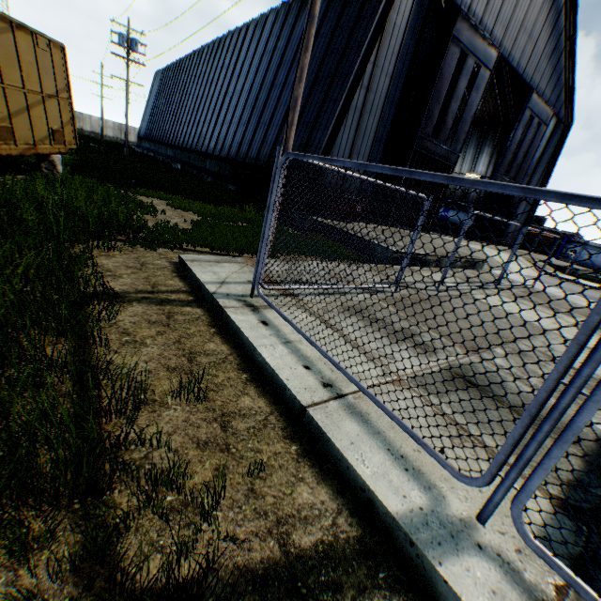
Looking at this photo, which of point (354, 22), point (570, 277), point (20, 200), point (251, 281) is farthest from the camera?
point (570, 277)

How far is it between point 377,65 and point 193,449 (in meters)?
16.7

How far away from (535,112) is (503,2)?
29.3ft

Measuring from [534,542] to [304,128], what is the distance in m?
16.3

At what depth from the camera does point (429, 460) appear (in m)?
2.55

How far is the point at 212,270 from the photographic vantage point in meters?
5.53

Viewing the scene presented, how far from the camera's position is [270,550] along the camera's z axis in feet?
5.99

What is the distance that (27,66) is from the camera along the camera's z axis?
8914 millimetres

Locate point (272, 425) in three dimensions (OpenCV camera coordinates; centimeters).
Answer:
(-25, 114, 273)

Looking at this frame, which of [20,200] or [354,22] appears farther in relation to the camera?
[354,22]

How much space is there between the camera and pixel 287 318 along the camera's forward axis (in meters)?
3.99

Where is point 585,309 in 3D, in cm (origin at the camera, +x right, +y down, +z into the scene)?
(1036, 32, 1092)

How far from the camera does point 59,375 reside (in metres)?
2.69

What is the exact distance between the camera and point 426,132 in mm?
16734

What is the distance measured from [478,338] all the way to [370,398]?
373 cm

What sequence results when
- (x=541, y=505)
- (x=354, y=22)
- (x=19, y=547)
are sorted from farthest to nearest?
(x=354, y=22) → (x=541, y=505) → (x=19, y=547)

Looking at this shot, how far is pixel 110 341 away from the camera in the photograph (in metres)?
3.28

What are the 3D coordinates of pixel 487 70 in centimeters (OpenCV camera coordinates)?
(1078, -1322, 1730)

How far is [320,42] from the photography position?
1495cm

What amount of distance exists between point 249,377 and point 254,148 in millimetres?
18152

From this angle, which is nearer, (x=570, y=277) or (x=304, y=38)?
(x=304, y=38)

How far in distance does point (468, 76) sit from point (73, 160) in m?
21.2
